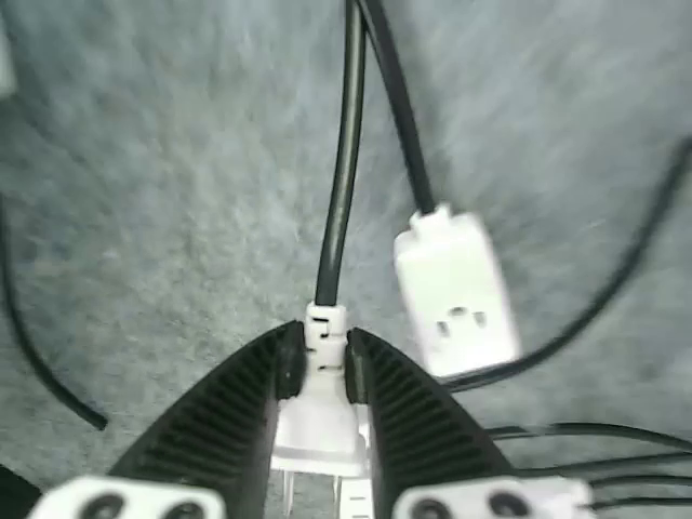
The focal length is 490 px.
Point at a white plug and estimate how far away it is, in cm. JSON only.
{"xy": [448, 265], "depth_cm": 14.0}
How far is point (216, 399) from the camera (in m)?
0.095
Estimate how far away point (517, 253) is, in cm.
16.1
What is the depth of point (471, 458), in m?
0.085
